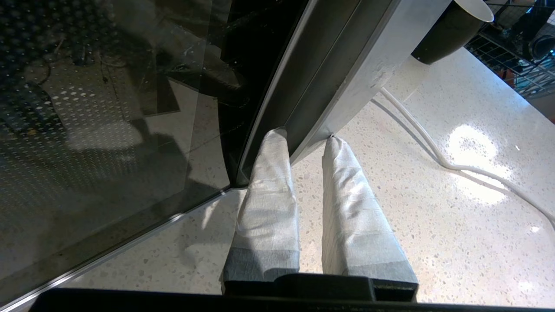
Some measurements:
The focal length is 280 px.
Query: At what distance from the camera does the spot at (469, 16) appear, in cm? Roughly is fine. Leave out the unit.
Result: 39
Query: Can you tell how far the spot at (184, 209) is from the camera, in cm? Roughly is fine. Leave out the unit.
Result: 22
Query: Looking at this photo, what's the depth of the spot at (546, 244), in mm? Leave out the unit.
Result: 366
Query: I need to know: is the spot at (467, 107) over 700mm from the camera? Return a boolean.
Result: False
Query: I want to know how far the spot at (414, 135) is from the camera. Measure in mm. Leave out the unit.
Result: 388
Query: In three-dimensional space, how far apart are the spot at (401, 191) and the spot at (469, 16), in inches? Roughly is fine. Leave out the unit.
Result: 11
